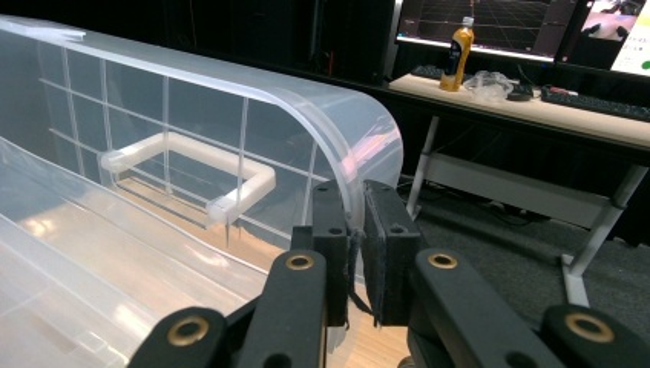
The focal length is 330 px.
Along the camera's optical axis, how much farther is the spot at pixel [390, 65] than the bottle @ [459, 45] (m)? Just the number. 0.46
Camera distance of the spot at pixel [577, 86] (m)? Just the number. 1.28
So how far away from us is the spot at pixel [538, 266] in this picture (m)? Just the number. 1.49
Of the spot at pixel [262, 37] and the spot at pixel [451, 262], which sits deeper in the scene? spot at pixel [262, 37]
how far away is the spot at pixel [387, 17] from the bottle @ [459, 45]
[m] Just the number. 0.55
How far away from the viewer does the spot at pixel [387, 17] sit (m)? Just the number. 1.46
